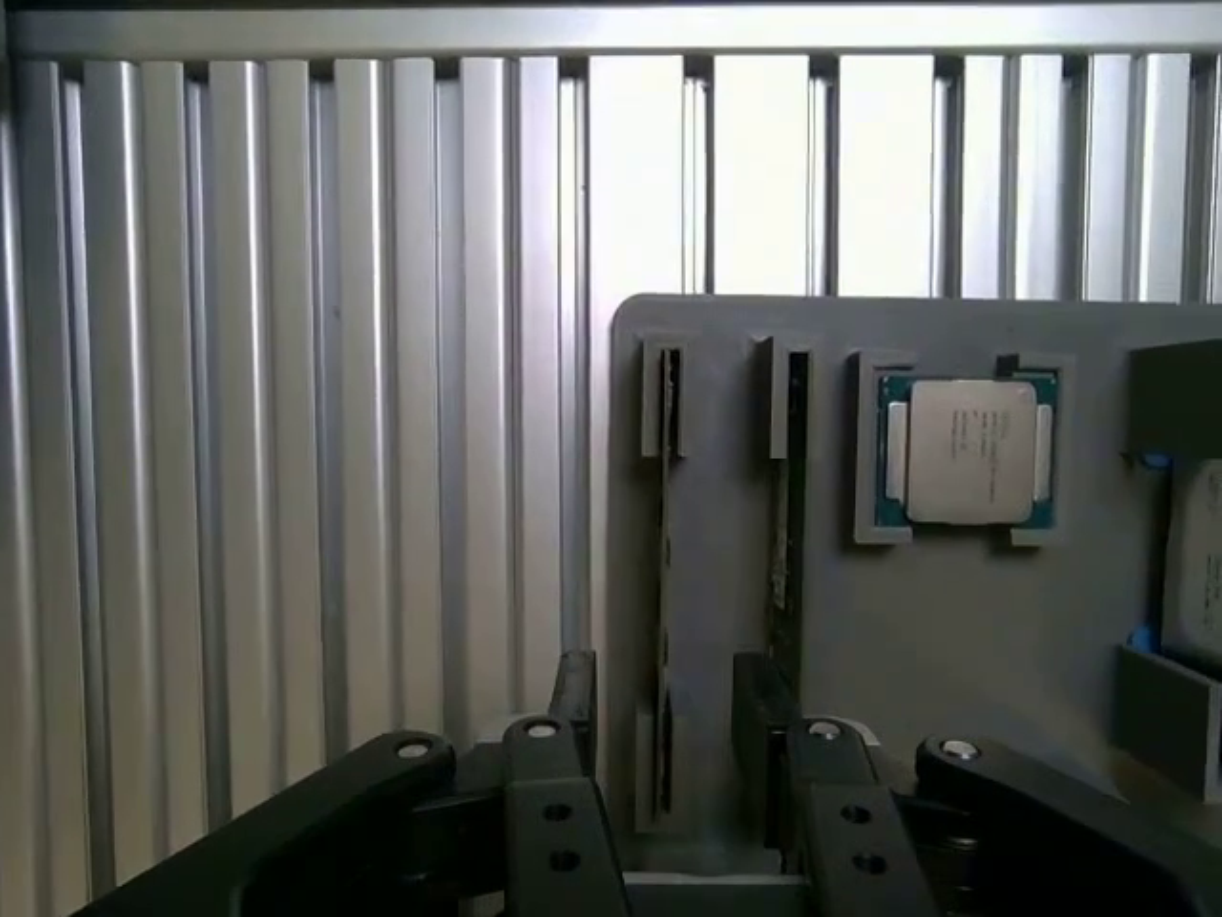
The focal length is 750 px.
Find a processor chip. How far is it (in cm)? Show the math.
Position in the image: (969, 425)
Endpoints: (970, 381), (970, 524)
Size in the image = 524 − 381 = 143 px
Physical size ≈ 4.3 cm
Depth = focal length × physical size ÷ size in the image = 750 × 4.3 ÷ 143 = 22.6 cm
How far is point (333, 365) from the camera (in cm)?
24.7
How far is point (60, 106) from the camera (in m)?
0.247
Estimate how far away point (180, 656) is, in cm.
24.9
